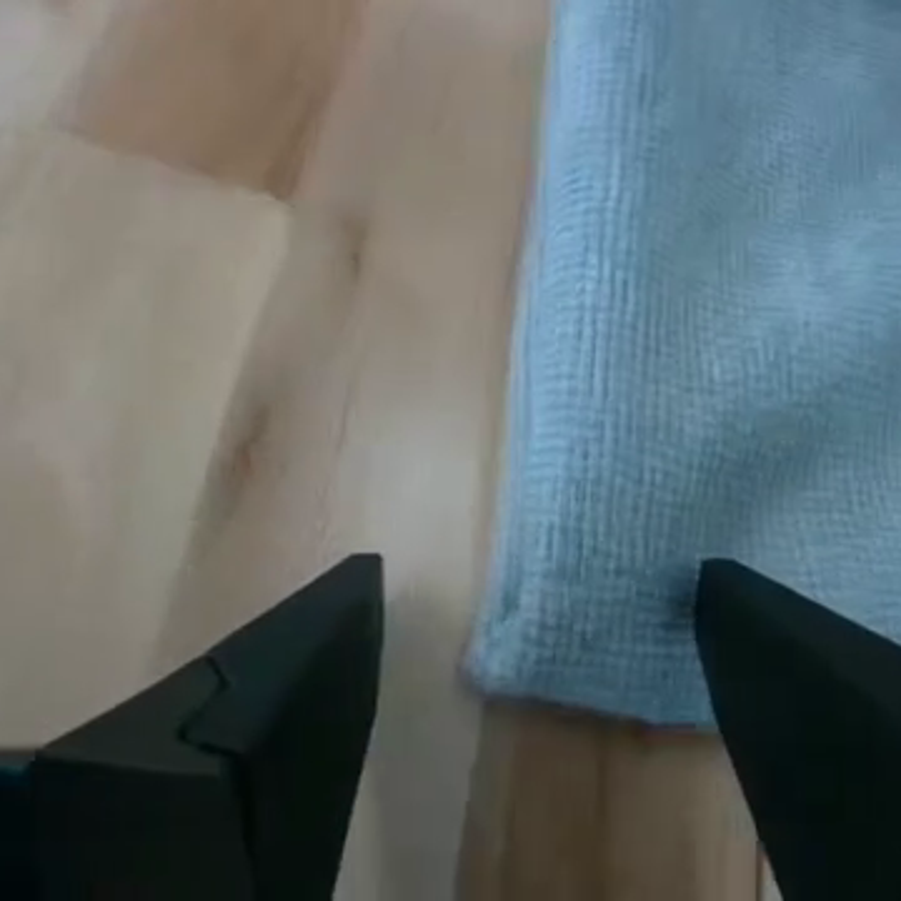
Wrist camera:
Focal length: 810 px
1. What's the remaining forward stroke to the towel @ (894, 366)? Report lengths in mm. Number only.
37
2. Whether the towel @ (894, 366) is to the gripper's right.
yes
